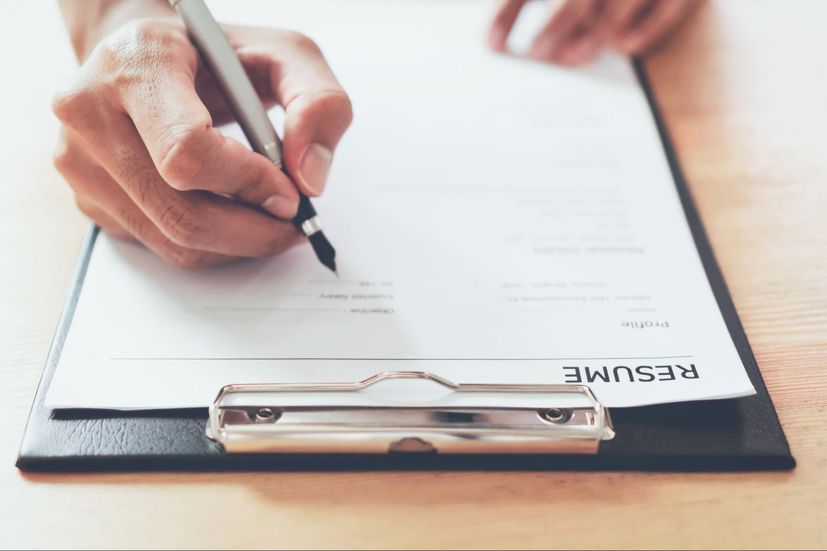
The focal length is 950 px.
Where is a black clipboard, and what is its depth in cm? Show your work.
Pixel: (630, 441)
Endpoints: (22, 441), (763, 395)
Span in the image = sqrt((763 - 22)^2 + (441 - 395)^2) = 742 px
Real span ≈ 22.2 cm
Distance from the camera = focal length * real span / span in the image = 950 * 22.2 / 742 = 28.4 cm
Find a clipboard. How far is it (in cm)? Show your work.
Pixel: (422, 430)
Endpoints: (22, 441), (769, 401)
Span in the image = sqrt((769 - 22)^2 + (441 - 401)^2) = 748 px
Real span ≈ 22.2 cm
Distance from the camera = focal length * real span / span in the image = 950 * 22.2 / 748 = 28.2 cm
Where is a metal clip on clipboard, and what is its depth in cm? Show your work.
Pixel: (412, 421)
Endpoints: (210, 417), (610, 421)
Span in the image = sqrt((610 - 210)^2 + (421 - 417)^2) = 400 px
Real span ≈ 11.8 cm
Distance from the camera = focal length * real span / span in the image = 950 * 11.8 / 400 = 28.0 cm
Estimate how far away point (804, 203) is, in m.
0.37
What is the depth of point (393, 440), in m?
0.28
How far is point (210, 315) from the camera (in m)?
0.32
